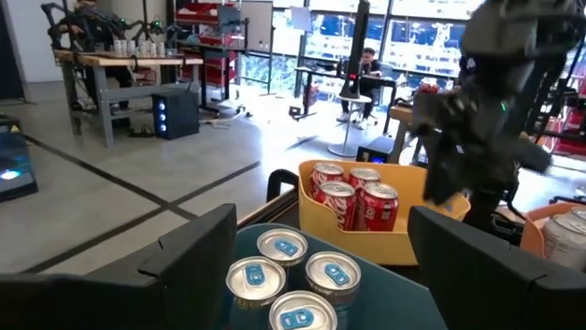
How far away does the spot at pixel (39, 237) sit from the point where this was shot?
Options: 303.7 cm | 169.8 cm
169.8 cm
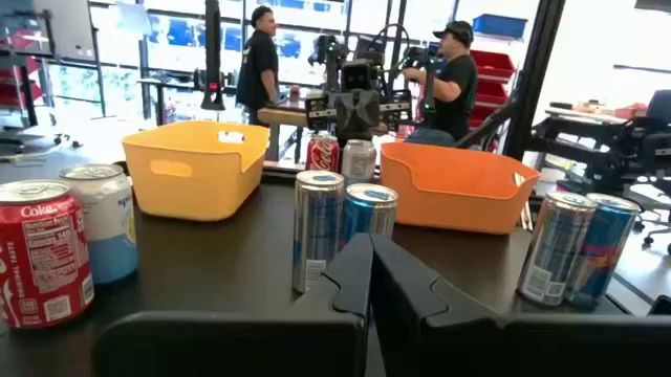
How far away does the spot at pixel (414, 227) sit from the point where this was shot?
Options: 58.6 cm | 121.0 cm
58.6 cm
